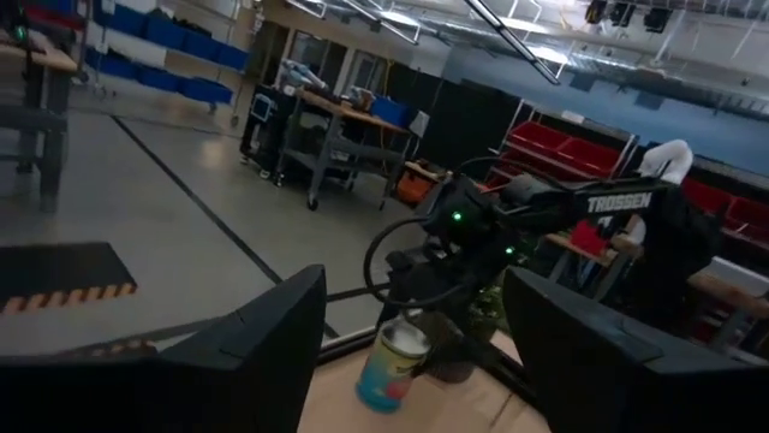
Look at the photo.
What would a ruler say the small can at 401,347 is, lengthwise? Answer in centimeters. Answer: 11.7 centimeters
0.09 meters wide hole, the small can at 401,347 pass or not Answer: yes
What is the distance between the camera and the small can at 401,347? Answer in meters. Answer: 0.478 meters
